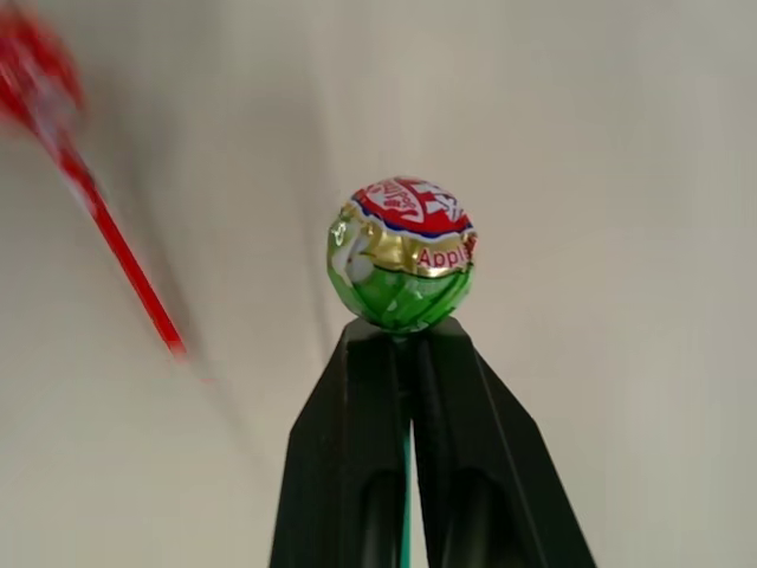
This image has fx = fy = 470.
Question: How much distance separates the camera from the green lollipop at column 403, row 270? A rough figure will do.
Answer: 0.07 metres

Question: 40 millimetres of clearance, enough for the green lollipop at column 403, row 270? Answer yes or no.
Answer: yes

